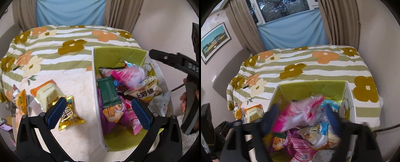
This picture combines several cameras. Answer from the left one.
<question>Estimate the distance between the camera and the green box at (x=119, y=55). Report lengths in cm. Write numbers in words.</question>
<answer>Twenty-nine centimetres</answer>
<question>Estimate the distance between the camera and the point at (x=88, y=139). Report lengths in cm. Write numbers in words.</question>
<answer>Twenty centimetres</answer>
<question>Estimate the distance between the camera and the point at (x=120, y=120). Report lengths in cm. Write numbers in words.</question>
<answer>Nineteen centimetres</answer>
